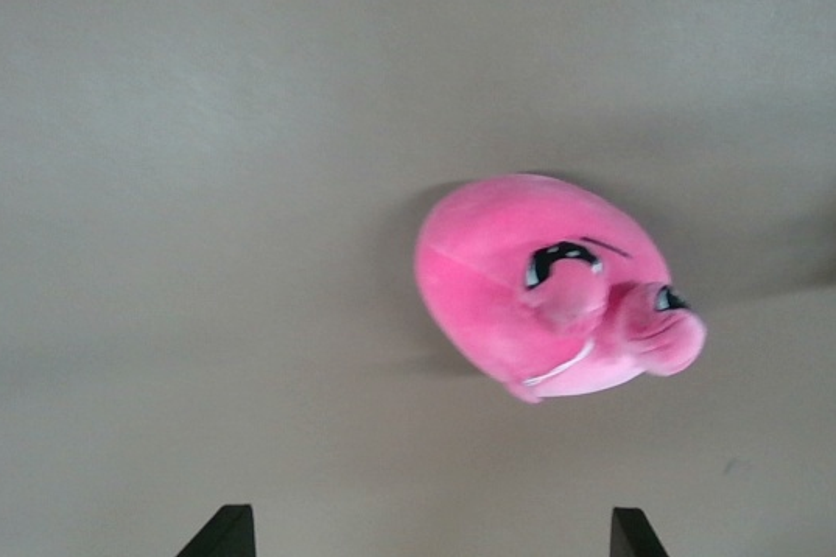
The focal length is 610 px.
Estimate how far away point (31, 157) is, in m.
0.454
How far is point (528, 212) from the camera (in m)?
0.377
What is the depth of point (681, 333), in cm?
32.8
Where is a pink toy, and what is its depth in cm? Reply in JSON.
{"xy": [547, 285], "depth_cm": 32.8}
